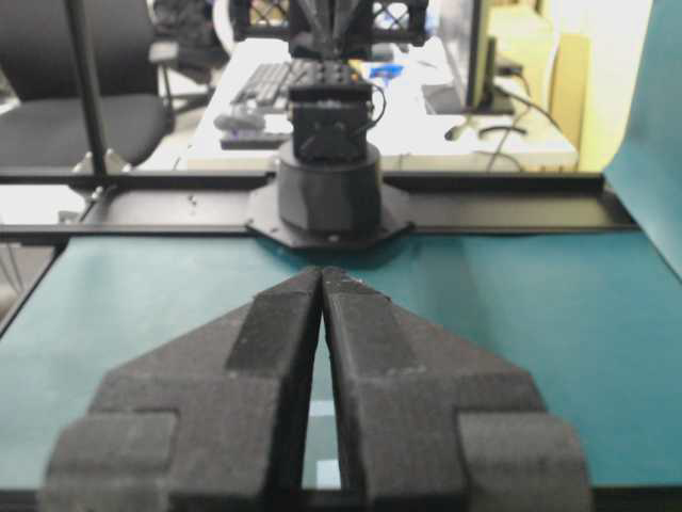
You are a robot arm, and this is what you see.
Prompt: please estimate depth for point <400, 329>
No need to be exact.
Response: I'd estimate 11 cm.

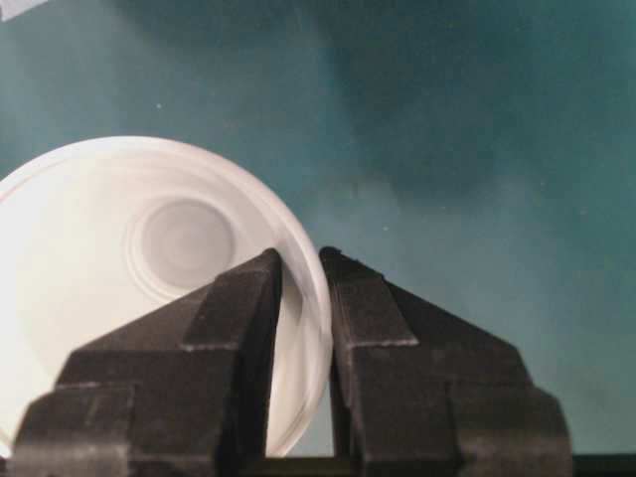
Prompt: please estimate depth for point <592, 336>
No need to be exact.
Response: I'd estimate 21 cm.

